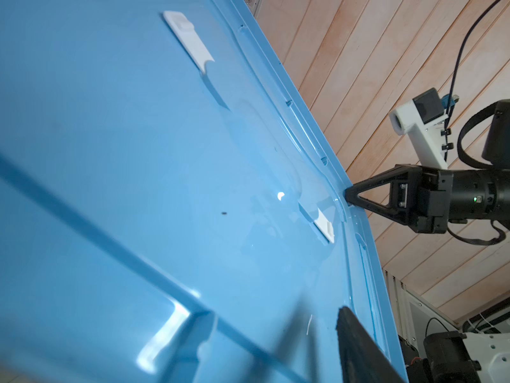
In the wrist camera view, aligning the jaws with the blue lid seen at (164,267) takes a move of 3.1 cm left and 4.8 cm up.
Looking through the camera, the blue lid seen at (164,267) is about 5.6 cm away.
